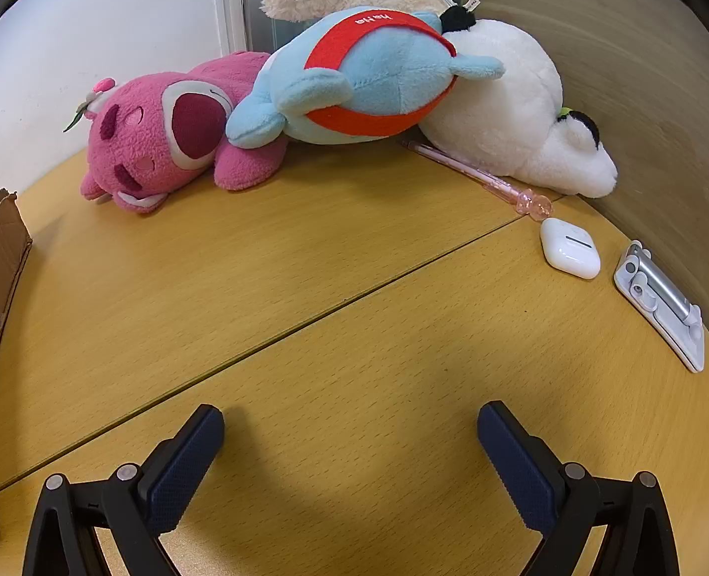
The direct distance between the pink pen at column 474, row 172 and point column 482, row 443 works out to 21.2 cm.
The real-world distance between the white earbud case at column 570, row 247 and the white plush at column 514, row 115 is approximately 12.2 cm.
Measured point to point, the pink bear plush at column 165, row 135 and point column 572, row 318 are 32.7 cm apart.
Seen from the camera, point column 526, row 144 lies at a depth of 21.1 cm.
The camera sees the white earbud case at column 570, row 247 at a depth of 16.0 cm.
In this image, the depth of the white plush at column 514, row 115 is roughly 19.8 cm.
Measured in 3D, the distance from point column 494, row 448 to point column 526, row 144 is 23.8 cm.
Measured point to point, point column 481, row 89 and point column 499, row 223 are 11.2 cm apart.
